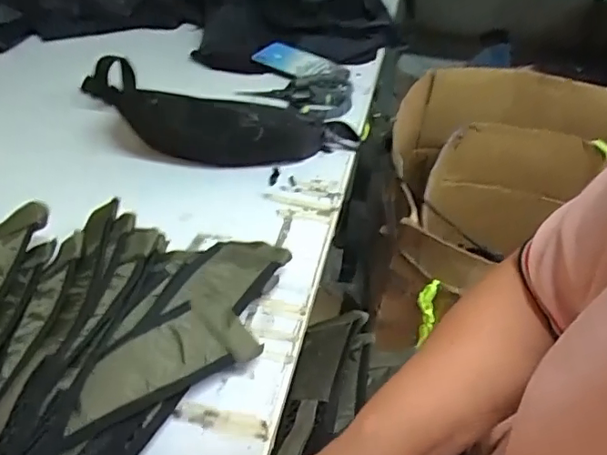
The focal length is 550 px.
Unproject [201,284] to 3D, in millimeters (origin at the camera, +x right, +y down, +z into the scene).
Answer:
(-96, 54, 519)

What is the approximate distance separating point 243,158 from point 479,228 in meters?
0.821

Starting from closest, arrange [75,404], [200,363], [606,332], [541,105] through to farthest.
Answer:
[606,332] → [75,404] → [200,363] → [541,105]

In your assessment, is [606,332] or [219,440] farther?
[219,440]

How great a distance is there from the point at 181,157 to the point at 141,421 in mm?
383

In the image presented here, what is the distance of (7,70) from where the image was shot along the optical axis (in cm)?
88.8

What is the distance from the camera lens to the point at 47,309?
1.646 feet

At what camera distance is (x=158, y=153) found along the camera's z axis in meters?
0.733

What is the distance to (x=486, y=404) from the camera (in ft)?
1.163

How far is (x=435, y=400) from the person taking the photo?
0.344m

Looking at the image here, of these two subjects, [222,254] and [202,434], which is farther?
[222,254]

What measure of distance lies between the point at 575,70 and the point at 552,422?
84.93 inches

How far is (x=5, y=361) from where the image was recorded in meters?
0.463

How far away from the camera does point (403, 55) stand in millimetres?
2009

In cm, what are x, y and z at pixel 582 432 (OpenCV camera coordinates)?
(13.5, 9.9, 26.5)

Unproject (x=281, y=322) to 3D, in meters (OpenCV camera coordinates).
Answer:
(-0.022, 0.094, 0.544)

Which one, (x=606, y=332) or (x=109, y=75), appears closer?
(x=606, y=332)

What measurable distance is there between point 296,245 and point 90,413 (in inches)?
11.11

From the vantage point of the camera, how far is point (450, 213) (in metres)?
1.307

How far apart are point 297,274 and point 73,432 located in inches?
10.53

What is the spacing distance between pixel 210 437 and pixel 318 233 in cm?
26.6

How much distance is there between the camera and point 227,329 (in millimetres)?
497

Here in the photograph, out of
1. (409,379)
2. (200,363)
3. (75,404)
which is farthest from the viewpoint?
(200,363)
